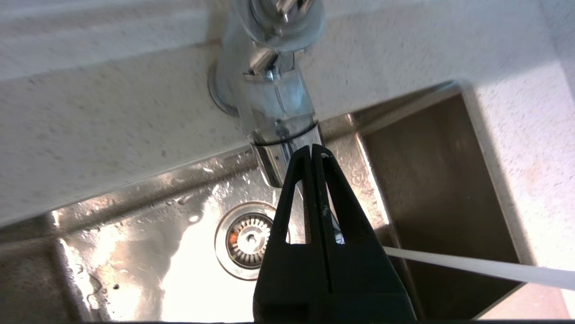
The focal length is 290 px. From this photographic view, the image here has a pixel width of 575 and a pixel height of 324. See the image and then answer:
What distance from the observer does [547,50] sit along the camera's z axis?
1.252ft

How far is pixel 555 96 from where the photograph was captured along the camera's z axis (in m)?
0.383

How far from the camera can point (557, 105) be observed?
1.258 ft

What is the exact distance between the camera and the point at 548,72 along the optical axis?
15.11 inches
